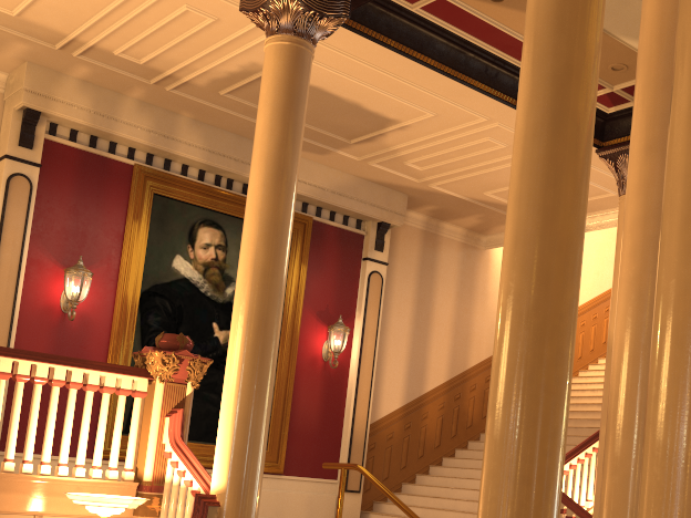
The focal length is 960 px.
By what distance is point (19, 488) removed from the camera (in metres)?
7.02

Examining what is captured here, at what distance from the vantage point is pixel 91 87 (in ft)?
36.9

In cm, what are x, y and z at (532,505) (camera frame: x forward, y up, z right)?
(378, -100, 77)

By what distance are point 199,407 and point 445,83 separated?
491 centimetres

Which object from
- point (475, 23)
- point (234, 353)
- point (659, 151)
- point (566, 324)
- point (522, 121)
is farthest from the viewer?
point (475, 23)

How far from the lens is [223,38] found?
970 cm

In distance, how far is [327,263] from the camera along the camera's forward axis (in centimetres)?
1334

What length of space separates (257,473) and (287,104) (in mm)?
2637

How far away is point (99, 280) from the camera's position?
11403mm

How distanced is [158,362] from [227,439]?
1.26 m

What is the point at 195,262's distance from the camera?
12138 mm

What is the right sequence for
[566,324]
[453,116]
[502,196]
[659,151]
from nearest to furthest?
[566,324]
[659,151]
[453,116]
[502,196]

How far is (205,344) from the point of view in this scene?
12.1 metres

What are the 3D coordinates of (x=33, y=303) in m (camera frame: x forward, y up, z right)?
(10.93, -0.52, -3.37)

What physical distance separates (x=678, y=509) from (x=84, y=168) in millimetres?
9468

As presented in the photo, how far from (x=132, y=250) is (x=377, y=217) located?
348cm

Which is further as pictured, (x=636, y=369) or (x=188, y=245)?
(x=188, y=245)

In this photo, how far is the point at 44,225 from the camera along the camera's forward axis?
11124 mm

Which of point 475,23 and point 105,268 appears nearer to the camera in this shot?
point 475,23

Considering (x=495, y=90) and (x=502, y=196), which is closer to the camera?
(x=495, y=90)

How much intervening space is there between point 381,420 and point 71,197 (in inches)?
209

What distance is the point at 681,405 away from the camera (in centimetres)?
324

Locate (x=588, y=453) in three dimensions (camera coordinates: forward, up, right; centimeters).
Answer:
(1079, -224, 285)
